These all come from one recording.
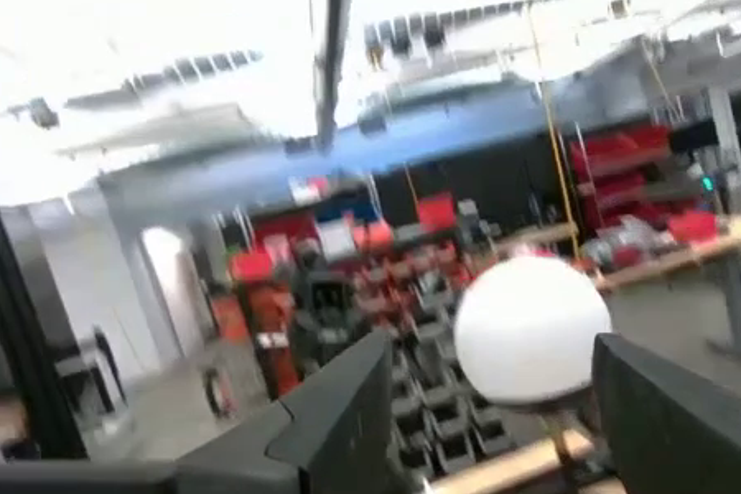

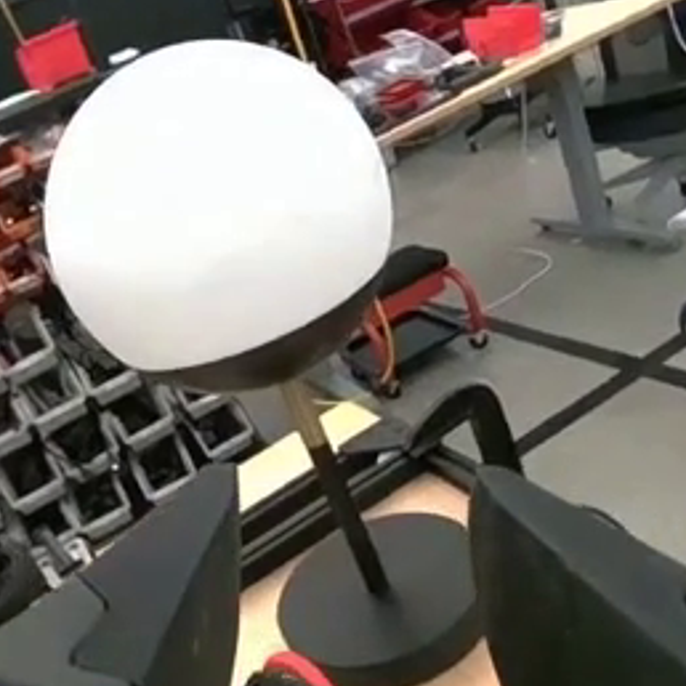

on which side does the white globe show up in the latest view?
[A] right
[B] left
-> B
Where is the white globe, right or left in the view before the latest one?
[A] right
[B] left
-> A
